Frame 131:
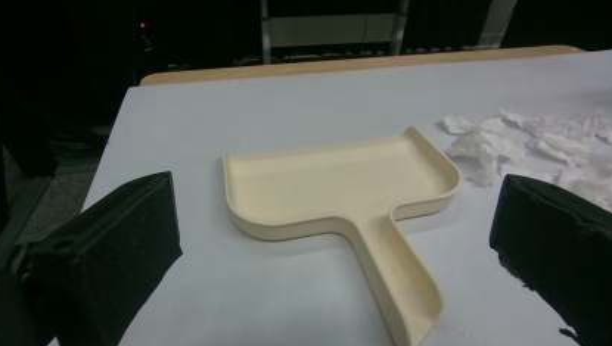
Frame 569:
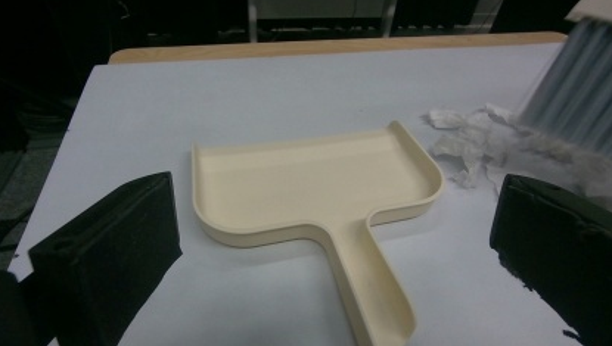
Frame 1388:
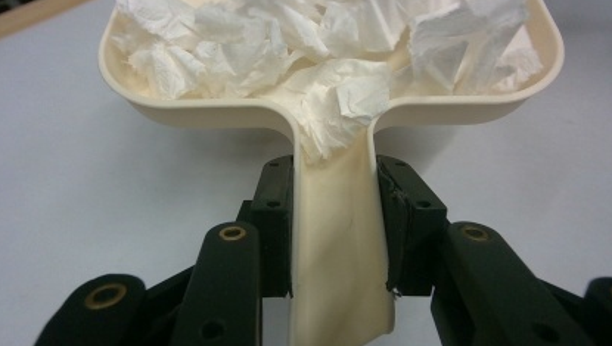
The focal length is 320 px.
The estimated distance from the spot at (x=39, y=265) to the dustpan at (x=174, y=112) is 4.9 inches.
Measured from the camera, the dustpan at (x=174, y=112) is 3.8 inches away.
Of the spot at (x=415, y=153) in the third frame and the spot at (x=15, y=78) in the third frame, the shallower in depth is the spot at (x=415, y=153) in the third frame.
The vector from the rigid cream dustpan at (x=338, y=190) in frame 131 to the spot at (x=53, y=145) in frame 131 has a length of 55.4 inches.
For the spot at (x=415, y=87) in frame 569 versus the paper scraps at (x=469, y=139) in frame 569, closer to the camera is the paper scraps at (x=469, y=139) in frame 569.
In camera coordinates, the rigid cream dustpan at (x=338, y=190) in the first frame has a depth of 9.7 inches.
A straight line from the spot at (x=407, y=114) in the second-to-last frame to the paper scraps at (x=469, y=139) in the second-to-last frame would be 2.6 inches long.
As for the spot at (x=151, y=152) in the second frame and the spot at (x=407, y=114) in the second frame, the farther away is the spot at (x=407, y=114) in the second frame.
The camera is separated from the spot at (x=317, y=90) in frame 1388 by 4.6 inches.
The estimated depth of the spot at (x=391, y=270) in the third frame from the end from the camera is 7.6 inches.
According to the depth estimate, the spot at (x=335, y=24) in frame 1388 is 4.8 inches from the camera.
